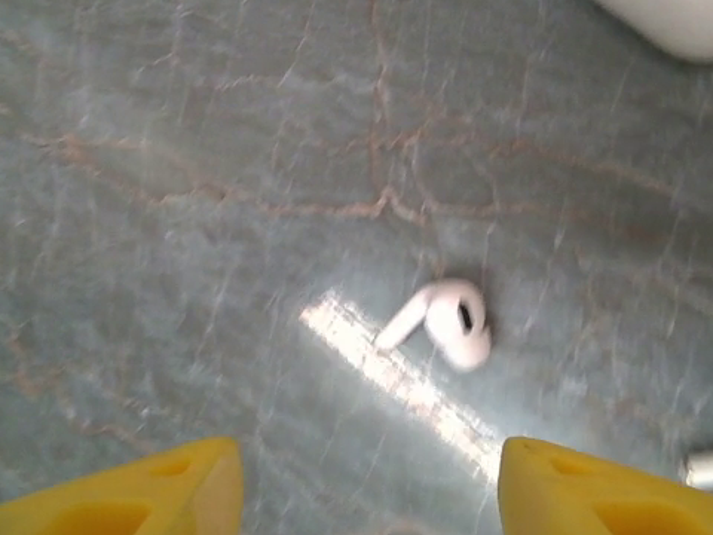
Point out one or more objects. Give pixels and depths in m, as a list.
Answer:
- table [110,116]: 0.196 m

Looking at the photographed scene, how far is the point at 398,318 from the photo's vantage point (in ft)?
0.511

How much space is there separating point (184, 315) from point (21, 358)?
9.2 cm

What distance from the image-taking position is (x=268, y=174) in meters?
0.172

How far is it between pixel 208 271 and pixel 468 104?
9.7 cm

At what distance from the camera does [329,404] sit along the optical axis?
174mm

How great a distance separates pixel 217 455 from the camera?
0.083 meters

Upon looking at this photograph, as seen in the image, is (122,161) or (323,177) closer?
(323,177)

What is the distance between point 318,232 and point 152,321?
0.074 metres

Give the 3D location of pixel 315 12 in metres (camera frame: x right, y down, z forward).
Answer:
(-0.011, -0.070, 0.157)

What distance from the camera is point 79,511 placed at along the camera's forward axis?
7.2 centimetres

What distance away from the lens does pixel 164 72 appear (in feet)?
0.602

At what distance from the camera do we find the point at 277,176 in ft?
0.559

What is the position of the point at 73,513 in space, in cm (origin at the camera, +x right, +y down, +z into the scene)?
(-3.4, 3.0, 7.1)

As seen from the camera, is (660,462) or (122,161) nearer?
(660,462)

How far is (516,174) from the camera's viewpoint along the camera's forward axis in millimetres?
140

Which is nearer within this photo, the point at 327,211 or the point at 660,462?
the point at 660,462

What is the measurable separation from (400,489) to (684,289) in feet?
0.306
